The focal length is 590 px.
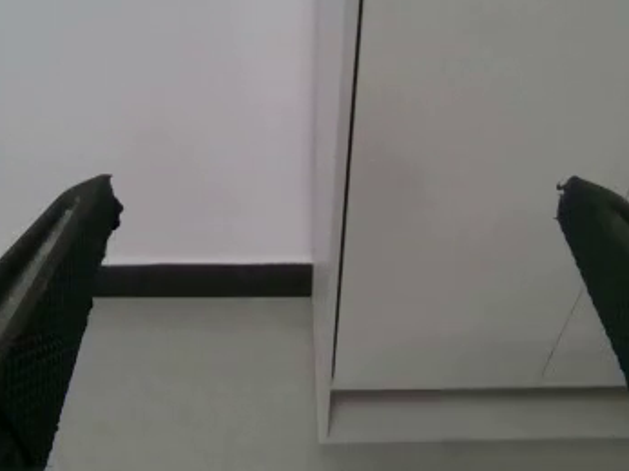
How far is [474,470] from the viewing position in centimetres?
90.0

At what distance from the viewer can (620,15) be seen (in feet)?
1.55

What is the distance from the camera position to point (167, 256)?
101.1 centimetres

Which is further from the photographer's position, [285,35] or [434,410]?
[434,410]

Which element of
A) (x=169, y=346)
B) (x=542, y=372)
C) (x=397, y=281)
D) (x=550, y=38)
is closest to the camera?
(x=550, y=38)

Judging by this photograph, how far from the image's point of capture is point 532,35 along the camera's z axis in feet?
1.56

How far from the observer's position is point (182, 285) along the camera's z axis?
1.04 meters

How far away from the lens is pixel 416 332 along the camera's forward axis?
0.72m

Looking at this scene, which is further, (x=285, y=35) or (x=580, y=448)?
(x=580, y=448)

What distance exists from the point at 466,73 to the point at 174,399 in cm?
69.1

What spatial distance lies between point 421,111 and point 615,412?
2.322 ft

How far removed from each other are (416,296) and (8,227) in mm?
680

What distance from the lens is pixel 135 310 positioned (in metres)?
1.03

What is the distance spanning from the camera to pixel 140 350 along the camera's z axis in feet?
3.24

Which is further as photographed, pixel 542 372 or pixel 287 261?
pixel 287 261

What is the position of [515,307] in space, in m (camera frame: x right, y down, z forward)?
(0.234, 0.084, 0.702)

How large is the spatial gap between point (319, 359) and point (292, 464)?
0.687 ft

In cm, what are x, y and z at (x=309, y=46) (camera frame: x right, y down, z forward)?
(-0.9, -25.1, 77.4)

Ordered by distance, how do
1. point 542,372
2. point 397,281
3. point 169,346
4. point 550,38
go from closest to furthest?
1. point 550,38
2. point 397,281
3. point 542,372
4. point 169,346

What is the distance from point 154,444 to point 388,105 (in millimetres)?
651

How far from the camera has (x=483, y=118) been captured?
0.52m

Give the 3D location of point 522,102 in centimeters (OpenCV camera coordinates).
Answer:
(18.0, -11.6, 51.5)

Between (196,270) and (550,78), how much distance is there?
2.252 feet
